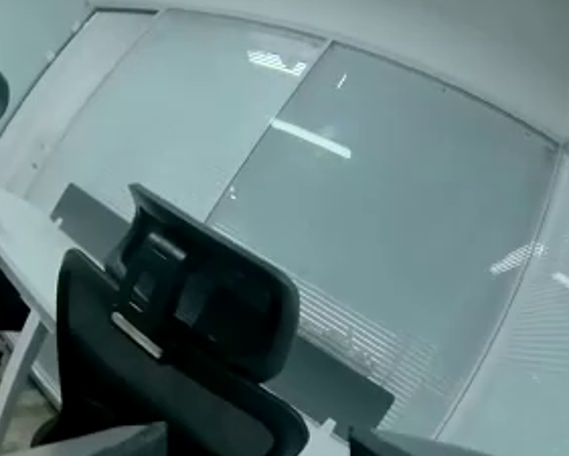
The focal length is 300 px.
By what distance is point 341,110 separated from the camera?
1.435 metres

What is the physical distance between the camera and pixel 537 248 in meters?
1.069

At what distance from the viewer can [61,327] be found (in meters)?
0.485

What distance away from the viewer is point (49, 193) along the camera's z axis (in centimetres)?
157.9

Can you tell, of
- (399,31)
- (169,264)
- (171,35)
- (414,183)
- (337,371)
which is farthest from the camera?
(171,35)

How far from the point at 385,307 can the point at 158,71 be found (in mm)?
1821

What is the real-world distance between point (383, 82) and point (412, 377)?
1.345m

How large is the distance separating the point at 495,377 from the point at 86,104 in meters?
2.634

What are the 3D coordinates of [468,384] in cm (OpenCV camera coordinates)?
(69.7, 54.9, 95.8)

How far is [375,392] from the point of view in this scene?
3.263ft

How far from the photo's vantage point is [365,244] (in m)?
1.206

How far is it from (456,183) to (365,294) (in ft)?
2.055

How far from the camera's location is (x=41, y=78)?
208.3 centimetres

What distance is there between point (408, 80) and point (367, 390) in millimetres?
1430

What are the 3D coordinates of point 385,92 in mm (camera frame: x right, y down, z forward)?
(492, -664, 1442)

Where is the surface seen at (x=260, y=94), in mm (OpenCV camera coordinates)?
(-116, -688, 1538)

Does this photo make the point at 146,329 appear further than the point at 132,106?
No

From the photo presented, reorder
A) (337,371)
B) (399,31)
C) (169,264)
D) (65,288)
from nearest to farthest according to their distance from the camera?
(169,264) < (65,288) < (337,371) < (399,31)

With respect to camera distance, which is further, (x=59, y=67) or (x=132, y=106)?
(x=59, y=67)

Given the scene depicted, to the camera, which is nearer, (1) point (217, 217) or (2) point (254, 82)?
(1) point (217, 217)

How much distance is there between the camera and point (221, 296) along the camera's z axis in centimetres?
39.1

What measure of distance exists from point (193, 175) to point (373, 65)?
41.90 inches

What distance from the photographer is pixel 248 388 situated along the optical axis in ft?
1.152
